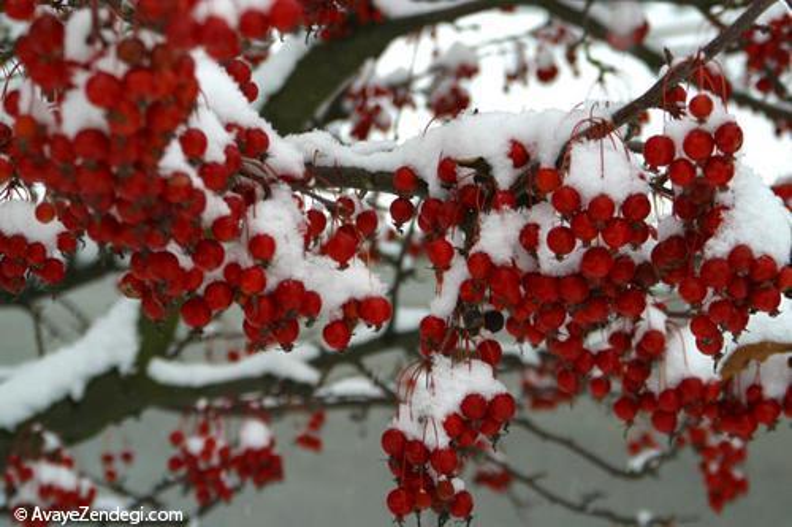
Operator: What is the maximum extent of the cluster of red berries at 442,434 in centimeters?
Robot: 6.0 cm
